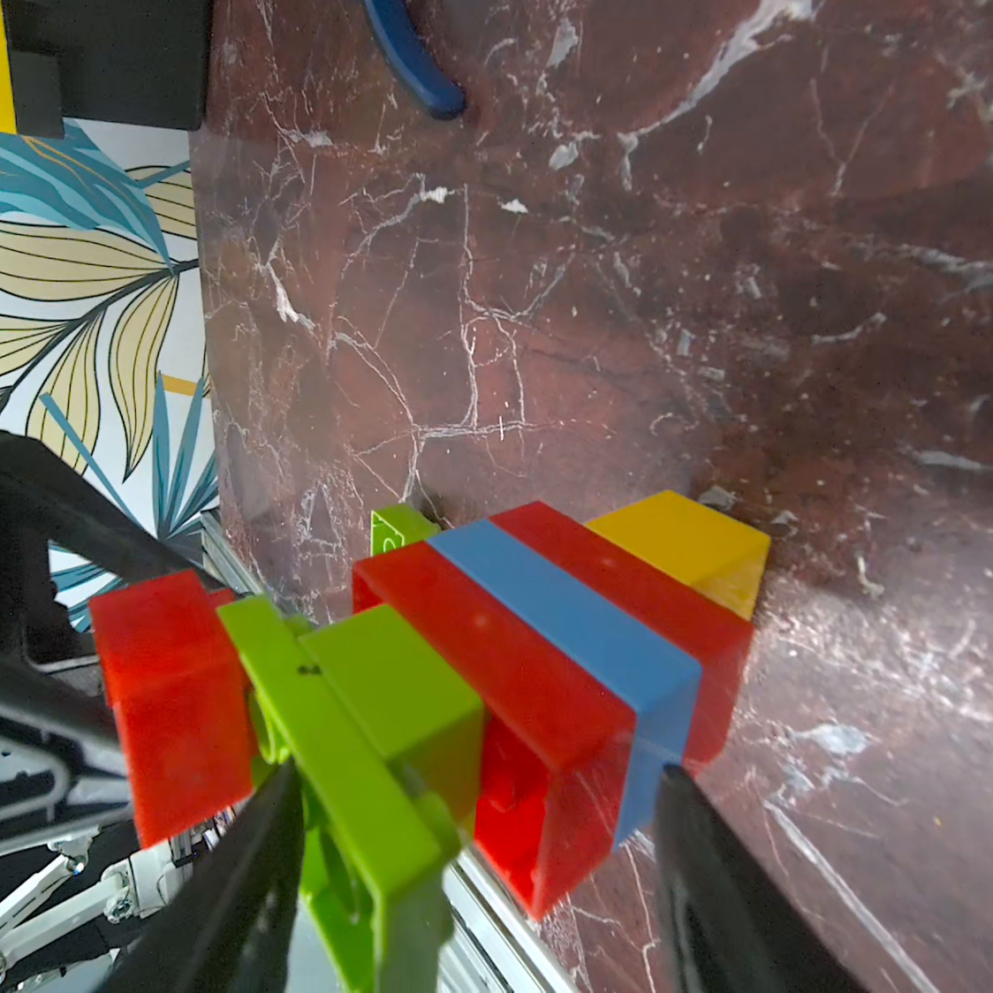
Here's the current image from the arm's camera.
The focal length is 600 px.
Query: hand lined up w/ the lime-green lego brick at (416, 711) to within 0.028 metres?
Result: Yes.
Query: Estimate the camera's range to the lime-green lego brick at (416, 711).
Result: Looks like 0.094 metres.
